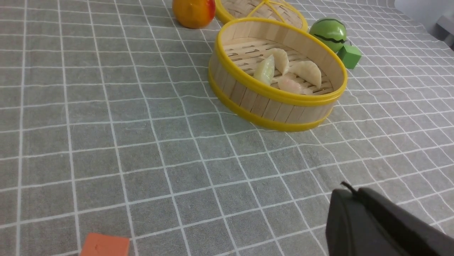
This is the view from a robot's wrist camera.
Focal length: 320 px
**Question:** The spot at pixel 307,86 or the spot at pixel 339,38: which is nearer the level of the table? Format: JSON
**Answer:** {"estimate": "spot at pixel 307,86"}

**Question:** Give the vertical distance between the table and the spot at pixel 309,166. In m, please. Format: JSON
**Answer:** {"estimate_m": 0.000}

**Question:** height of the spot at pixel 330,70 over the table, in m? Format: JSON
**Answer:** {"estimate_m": 0.067}

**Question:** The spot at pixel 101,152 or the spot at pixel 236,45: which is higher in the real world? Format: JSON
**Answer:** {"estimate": "spot at pixel 236,45"}

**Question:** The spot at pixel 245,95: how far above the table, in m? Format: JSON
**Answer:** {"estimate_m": 0.049}

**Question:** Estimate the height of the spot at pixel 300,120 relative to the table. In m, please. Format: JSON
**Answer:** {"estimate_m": 0.031}

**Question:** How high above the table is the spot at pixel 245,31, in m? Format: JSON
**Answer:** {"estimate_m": 0.056}

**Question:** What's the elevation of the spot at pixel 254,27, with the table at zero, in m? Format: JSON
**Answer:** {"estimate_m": 0.065}

